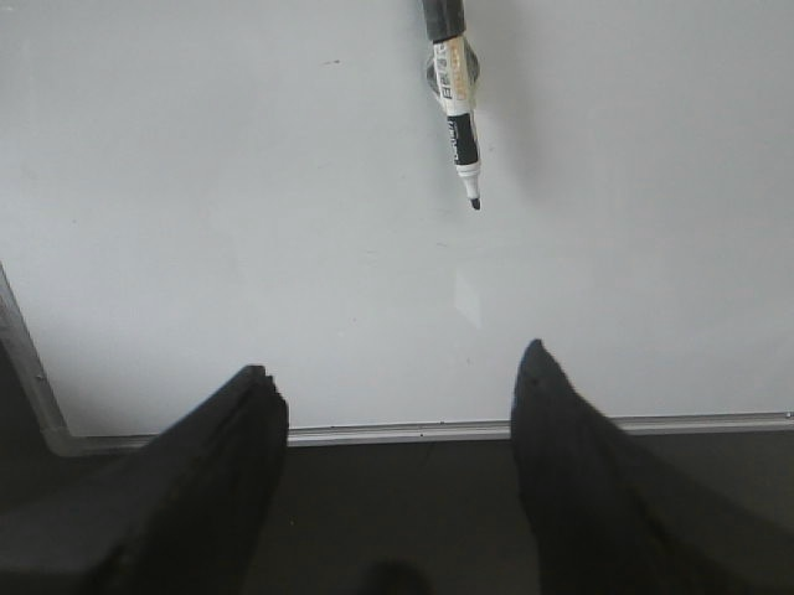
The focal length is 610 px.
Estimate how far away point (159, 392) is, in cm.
46.2
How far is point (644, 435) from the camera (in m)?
0.497
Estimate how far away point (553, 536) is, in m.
0.097
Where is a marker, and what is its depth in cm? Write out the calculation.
Location: (459, 96)
Edge pixels: (442, 106), (473, 102)
Span in the image = √((473 − 442)² + (106 − 102)²) = 31 px
Actual span ≈ 1.7 cm
Depth = focal length × actual span / span in the image = 610 × 1.7 / 31 = 33.5 cm
